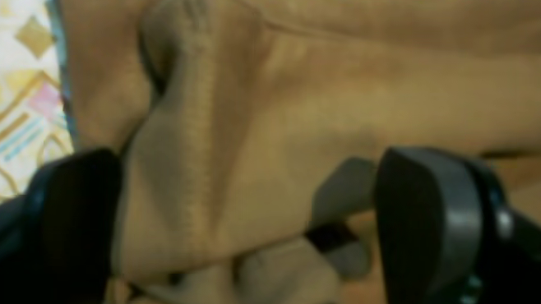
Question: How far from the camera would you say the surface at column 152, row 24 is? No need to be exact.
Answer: 10 centimeters

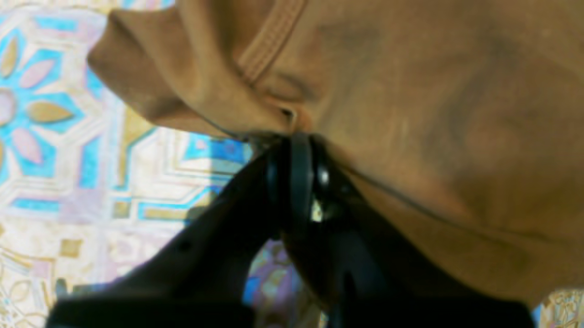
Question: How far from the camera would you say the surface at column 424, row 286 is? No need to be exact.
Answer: 5 centimeters

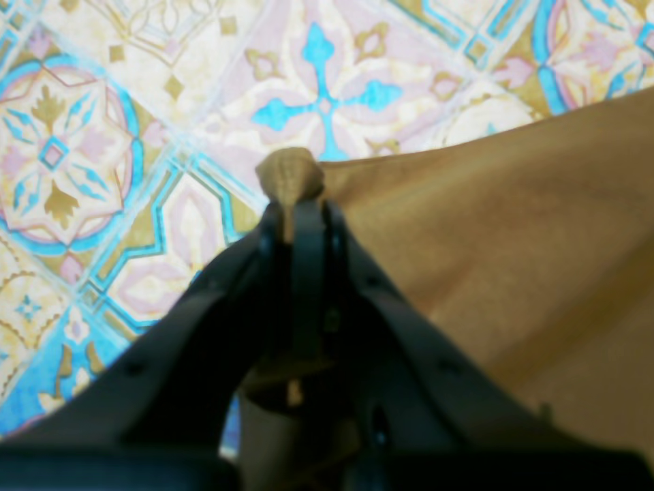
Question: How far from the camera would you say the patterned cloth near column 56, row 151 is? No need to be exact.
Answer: 16 centimeters

